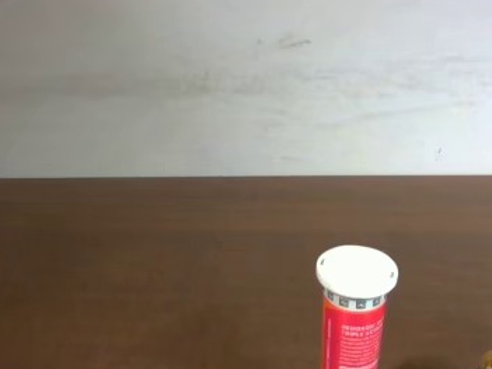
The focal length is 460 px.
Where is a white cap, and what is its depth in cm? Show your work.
Location: (355, 270)
Edges: (317, 272), (397, 272)
Apparent size = 397 - 317 = 80 px
Actual size: about 3.2 cm
Distance from the camera = focal length * actual size / apparent size = 460 * 3.2 / 80 = 18.4 cm
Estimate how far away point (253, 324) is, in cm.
37.3
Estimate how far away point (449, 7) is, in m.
0.502
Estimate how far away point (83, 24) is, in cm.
56.6
